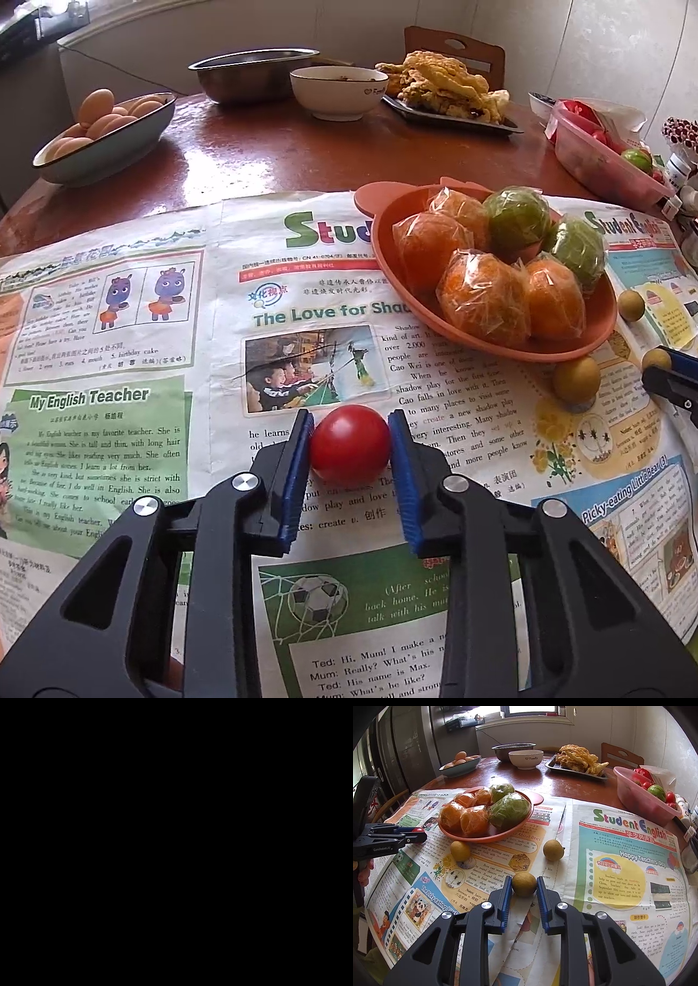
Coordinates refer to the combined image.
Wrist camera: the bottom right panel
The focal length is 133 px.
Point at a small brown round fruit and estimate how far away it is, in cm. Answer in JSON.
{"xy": [524, 884], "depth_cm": 11.0}
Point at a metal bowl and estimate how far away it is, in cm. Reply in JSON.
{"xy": [512, 750], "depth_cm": 38.9}
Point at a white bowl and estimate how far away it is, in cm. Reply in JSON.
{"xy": [525, 758], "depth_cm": 32.3}
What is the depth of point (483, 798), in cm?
19.8
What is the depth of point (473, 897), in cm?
12.3
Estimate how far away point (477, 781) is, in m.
0.337
